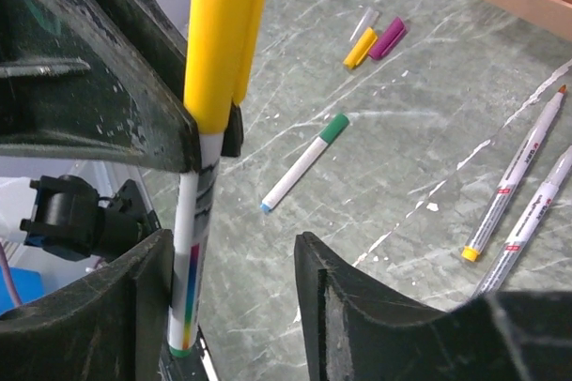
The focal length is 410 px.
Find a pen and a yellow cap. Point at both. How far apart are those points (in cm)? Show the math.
Pen: at (534, 138), depth ~ 27.3 cm
Yellow cap: at (358, 54), depth ~ 39.8 cm
Difference across the image ~ 13.0 cm
Depth difference = 39.8 - 27.3 = 12.5 cm
Total distance = sqrt(difference across the image**2 + depth difference**2) = sqrt(13.0**2 + 12.5**2) = 18.0 cm
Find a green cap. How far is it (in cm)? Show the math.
Position in the image: (338, 124)
Edges: (323, 140), (345, 117)
Apparent span = sqrt((345 - 323)**2 + (140 - 117)**2) = 32 px
Actual span ~ 3.0 cm
Depth = focal length * actual span / apparent span = 410 * 3.0 / 32 = 38.4 cm
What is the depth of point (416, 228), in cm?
31.6
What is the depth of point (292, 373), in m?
0.347
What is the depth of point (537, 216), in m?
0.259
